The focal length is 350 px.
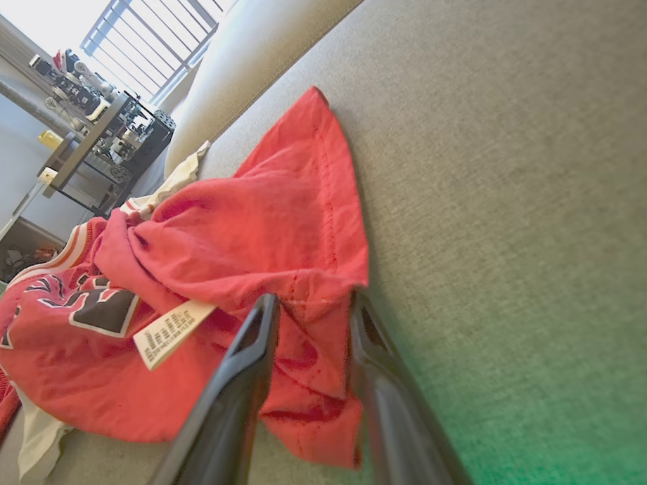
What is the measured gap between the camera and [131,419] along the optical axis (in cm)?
14.4

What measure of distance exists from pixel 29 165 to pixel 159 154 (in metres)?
1.16

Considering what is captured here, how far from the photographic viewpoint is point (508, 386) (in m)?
0.08

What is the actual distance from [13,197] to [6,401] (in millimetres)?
3073

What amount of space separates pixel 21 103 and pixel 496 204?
3.85 m

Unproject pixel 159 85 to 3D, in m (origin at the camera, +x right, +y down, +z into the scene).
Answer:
(-1.732, -1.662, 3.720)

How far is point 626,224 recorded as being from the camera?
85mm

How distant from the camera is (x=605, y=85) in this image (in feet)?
0.35

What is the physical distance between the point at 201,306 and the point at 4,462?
299mm

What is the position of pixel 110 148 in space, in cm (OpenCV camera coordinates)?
(-173.2, -76.3, 278.8)

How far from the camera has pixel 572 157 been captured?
0.334ft

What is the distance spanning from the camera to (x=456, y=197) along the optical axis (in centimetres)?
11.8

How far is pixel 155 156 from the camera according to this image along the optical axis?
2686 mm

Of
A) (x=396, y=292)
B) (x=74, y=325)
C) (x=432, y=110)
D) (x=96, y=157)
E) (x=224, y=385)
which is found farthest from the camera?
(x=96, y=157)

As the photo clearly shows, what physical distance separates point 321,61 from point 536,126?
19.1 centimetres

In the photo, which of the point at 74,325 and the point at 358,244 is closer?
the point at 358,244

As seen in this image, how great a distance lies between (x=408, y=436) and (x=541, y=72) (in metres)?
0.13

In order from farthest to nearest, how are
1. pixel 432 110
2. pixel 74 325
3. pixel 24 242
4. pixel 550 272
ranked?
pixel 24 242 → pixel 74 325 → pixel 432 110 → pixel 550 272

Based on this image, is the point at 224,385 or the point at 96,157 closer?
the point at 224,385

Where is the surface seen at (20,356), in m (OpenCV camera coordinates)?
(-0.175, 0.066, 0.184)

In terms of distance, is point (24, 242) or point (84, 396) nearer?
point (84, 396)

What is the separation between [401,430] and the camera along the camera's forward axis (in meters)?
0.06

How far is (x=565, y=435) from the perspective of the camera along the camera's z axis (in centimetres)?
7.2
